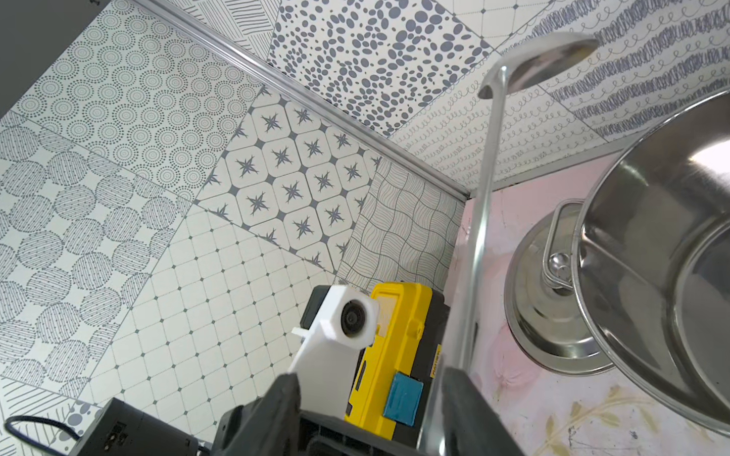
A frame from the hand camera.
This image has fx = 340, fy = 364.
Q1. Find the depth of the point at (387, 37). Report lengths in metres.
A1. 0.574m

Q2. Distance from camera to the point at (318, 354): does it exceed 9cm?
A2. yes

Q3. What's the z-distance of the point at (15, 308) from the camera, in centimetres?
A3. 57.2cm

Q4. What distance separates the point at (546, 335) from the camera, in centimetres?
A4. 54.0cm

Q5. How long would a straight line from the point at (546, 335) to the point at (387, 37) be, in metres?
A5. 0.529m

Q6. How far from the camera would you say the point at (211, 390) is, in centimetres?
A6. 67.4cm

